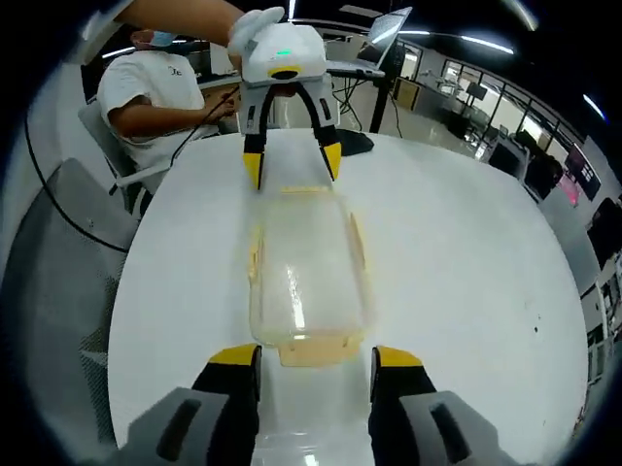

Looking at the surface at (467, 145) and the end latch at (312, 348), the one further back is the surface at (467, 145).
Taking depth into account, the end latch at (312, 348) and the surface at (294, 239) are 11 cm apart.
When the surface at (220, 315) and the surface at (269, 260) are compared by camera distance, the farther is the surface at (269, 260).
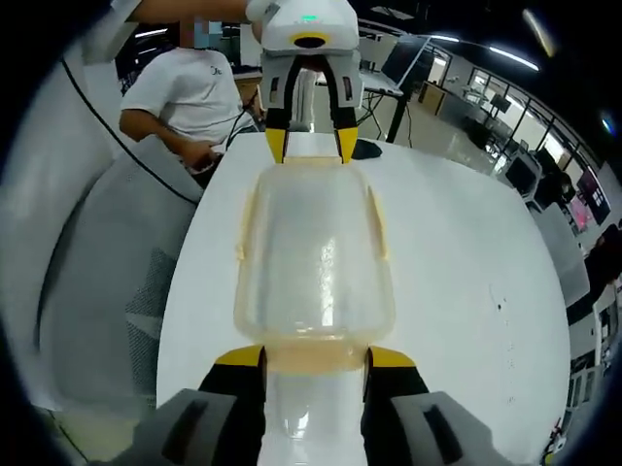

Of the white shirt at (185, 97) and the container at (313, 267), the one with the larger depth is the white shirt.
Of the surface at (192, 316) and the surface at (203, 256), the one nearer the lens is the surface at (192, 316).
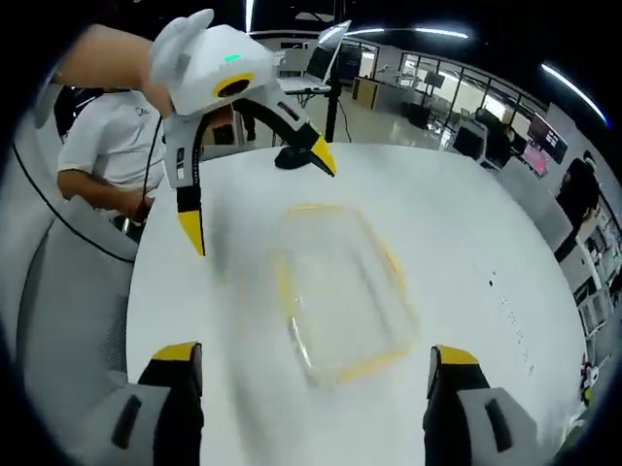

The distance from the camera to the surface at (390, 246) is 30 cm.
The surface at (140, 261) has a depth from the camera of 25 cm.
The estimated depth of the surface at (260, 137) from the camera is 216 cm.
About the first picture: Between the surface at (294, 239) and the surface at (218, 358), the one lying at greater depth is the surface at (294, 239).
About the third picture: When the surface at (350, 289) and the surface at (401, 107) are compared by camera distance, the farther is the surface at (401, 107).
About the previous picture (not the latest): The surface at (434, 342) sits 23 cm from the camera.
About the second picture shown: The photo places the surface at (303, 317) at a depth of 16 cm.
